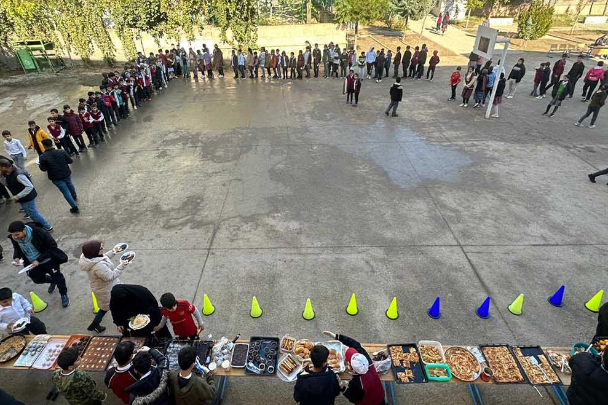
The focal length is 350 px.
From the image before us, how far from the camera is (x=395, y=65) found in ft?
62.9

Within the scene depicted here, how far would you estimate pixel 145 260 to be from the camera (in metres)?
7.27

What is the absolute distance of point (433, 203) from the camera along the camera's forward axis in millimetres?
9170

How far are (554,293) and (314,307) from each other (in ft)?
14.3

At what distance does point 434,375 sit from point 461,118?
12808 millimetres

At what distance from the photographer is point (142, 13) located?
22.0m

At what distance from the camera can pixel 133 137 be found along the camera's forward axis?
13485mm

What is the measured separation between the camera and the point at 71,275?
6.92 meters

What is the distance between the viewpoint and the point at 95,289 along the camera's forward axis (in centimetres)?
528

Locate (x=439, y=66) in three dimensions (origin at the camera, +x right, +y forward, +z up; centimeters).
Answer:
(886, 2336, 889)

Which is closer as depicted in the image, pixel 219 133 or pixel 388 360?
pixel 388 360

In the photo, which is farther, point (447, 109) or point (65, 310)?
point (447, 109)

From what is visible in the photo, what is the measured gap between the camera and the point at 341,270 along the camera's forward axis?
23.0 feet

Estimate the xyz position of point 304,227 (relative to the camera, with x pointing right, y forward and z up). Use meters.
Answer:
(0.01, 8.34, -0.60)

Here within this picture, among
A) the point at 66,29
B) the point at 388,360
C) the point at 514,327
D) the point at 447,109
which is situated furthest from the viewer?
the point at 66,29

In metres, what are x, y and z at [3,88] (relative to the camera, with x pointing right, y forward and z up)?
(-17.22, 19.98, 6.50)

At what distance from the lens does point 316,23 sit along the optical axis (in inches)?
1092

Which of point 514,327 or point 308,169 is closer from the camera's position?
point 514,327

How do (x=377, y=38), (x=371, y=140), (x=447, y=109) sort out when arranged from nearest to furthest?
(x=371, y=140) → (x=447, y=109) → (x=377, y=38)

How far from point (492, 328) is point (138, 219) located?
7.98m

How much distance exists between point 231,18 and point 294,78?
5.44m

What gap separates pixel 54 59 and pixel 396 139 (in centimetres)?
2423

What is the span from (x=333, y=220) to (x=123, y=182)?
21.2 ft
